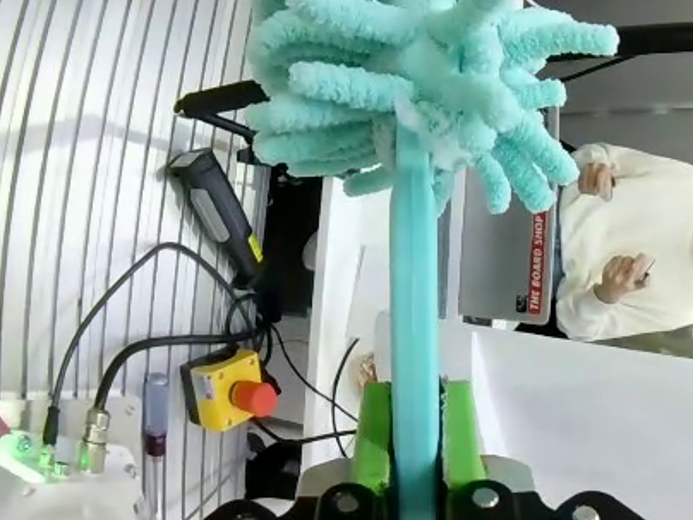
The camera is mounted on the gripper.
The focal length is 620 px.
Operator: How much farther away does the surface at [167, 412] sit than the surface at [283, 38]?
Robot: 54.8cm
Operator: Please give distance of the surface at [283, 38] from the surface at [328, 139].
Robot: 2.3cm
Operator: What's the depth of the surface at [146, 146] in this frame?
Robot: 65.1cm
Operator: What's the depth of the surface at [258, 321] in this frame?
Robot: 78.3cm
